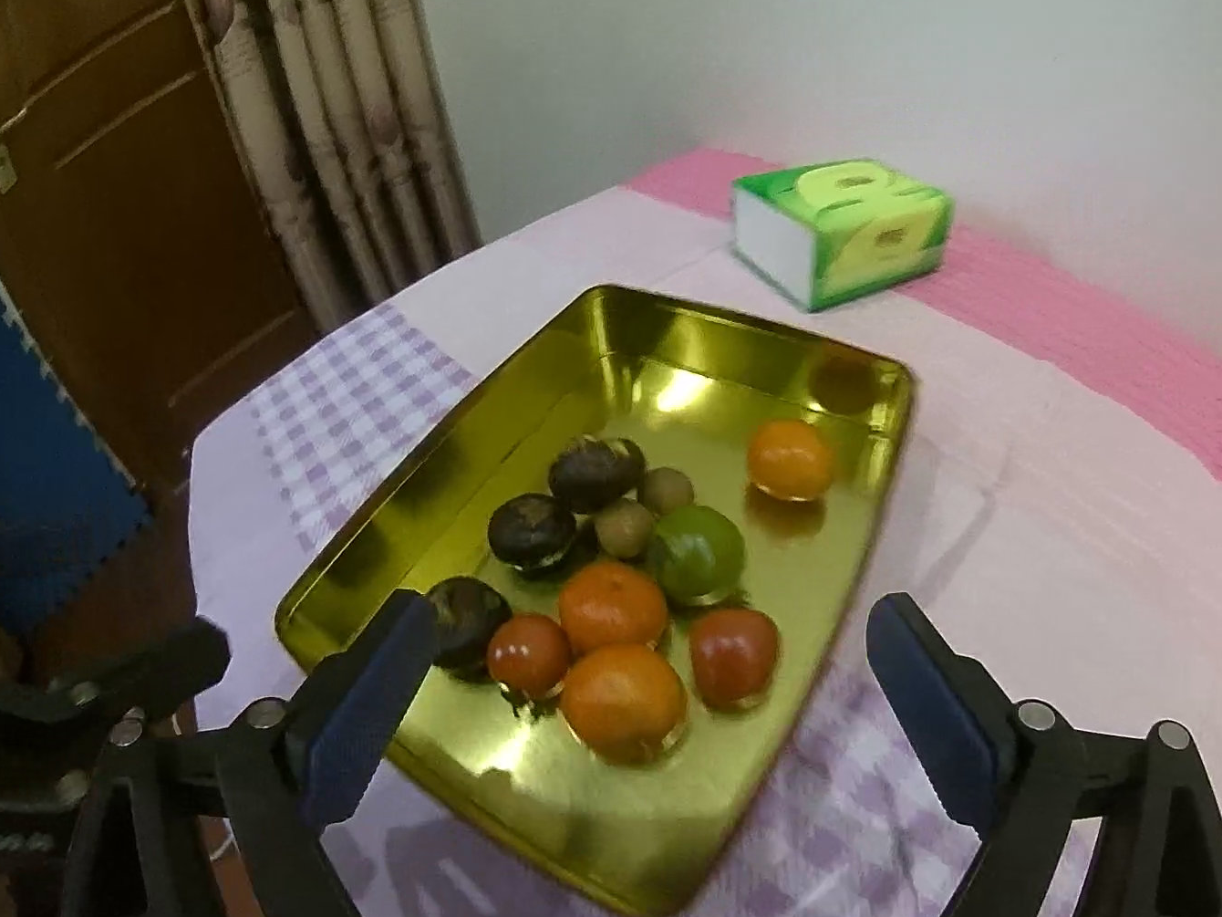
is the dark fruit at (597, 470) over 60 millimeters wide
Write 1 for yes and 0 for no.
0
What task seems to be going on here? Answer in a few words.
Picking up or sorting produce
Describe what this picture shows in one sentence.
A two-fingered black gripper is held over a shiny gold tray of round orange, red, green, brown and dark produce, on a table with a pink, white and purple checked cloth and a green and white box.
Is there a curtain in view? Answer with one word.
Yes
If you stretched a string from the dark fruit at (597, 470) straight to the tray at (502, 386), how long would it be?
70 millimeters
